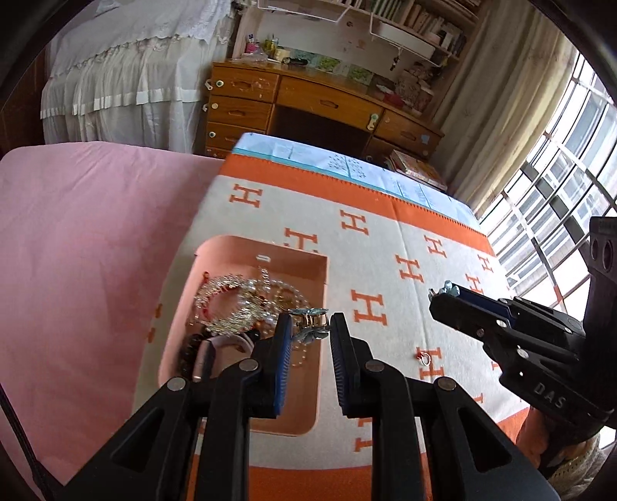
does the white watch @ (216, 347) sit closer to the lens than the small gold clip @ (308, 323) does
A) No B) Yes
A
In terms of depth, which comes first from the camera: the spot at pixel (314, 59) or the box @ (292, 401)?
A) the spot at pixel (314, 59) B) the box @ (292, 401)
B
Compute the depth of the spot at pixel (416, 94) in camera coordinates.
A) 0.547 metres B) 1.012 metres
B
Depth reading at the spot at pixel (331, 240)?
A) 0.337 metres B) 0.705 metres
A
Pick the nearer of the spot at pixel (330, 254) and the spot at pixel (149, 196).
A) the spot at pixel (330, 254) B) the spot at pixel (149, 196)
A
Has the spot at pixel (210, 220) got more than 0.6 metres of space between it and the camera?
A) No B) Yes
A
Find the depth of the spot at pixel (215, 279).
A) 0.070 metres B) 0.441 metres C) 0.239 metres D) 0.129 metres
C
